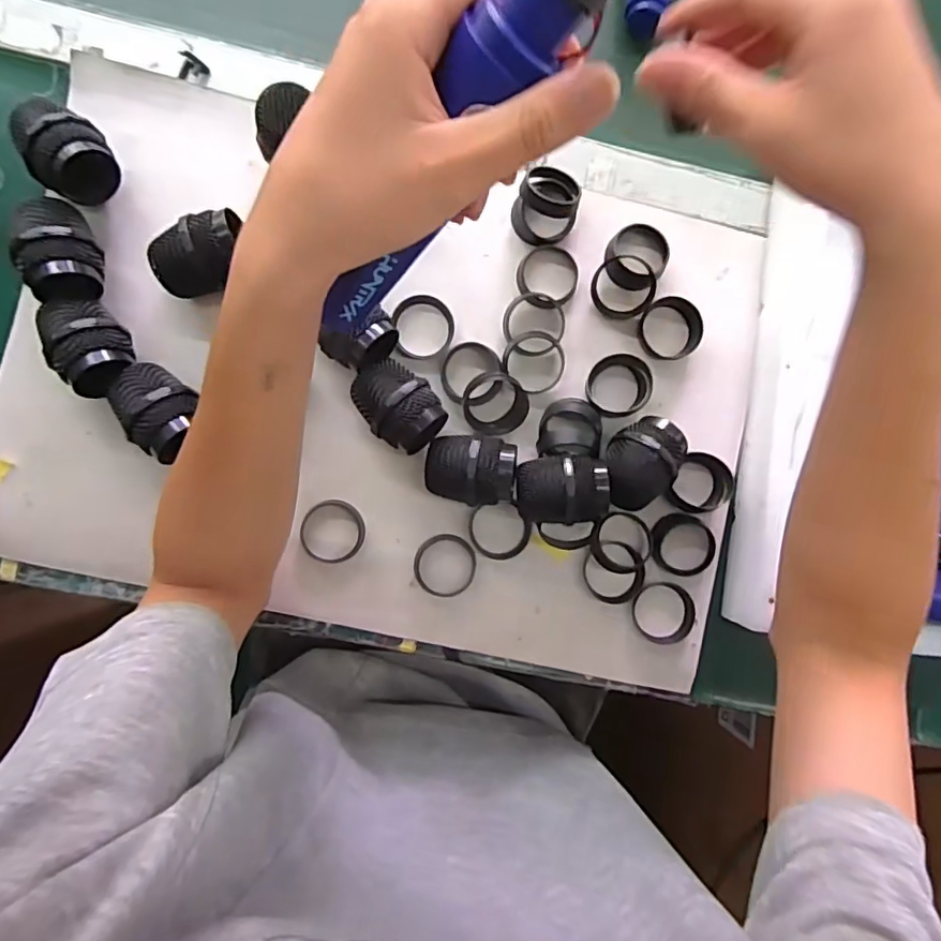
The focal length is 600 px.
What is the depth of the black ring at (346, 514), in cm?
41.8
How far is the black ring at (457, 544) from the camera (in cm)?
42.1
